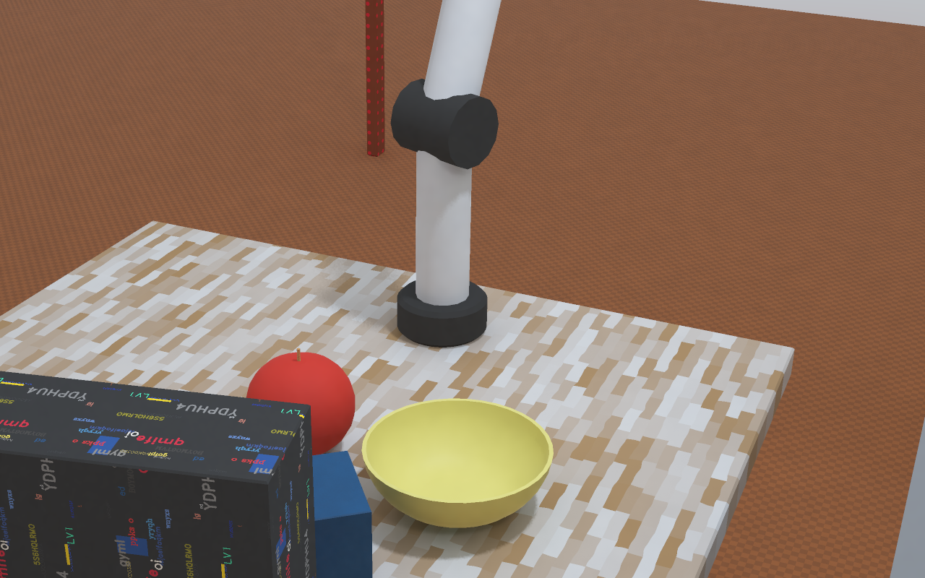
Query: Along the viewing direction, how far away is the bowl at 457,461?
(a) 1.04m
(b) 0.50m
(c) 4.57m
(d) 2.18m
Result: (a)
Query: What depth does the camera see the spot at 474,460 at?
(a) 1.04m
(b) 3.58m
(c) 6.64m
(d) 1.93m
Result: (a)
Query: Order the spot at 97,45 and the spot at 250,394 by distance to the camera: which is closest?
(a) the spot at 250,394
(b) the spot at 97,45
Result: (a)
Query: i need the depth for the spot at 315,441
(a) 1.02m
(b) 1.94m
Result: (a)
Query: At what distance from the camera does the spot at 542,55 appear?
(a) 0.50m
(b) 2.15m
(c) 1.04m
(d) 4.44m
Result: (d)
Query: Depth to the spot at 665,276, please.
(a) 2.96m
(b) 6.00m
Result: (a)
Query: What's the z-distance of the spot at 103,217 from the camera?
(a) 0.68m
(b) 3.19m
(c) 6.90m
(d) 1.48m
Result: (b)
